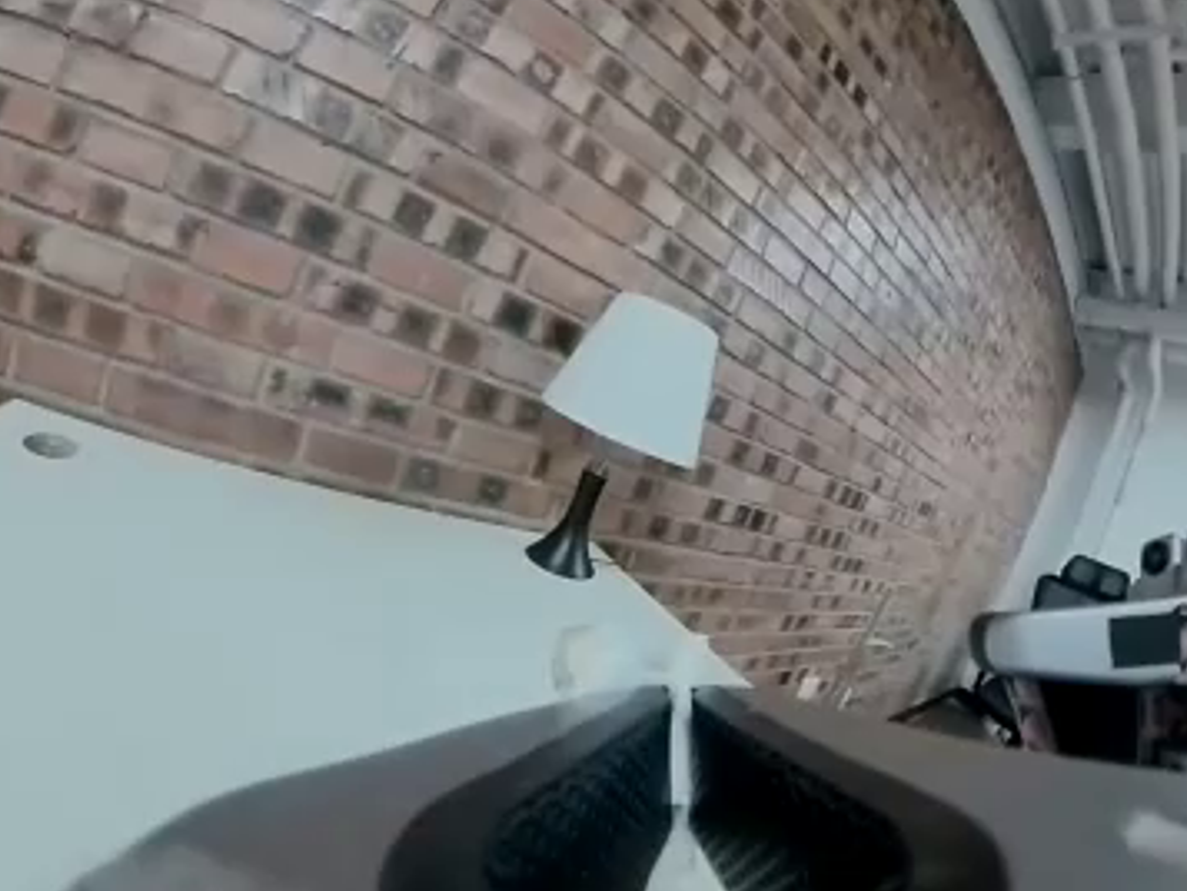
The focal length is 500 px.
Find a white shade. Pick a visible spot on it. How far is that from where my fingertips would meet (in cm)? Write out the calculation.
Where the fingertips would meet: pixel (699, 666), depth ≈ 11.0 cm
White shade: pixel (636, 380), depth ≈ 57.0 cm
Ahead = object depth - fingertip depth = 57.0 - 11.0 = 46.0 cm
Right of the fingertips ≈ -4.0 cm
Down from the fingertips ≈ -11.7 cm
Total distance = √(ahead² + right² + down²) = √(46.0² + (-4.0)² + (-11.7)²) = 47.6 cm
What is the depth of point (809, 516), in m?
1.178
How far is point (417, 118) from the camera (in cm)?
50.2
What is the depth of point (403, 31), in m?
0.457
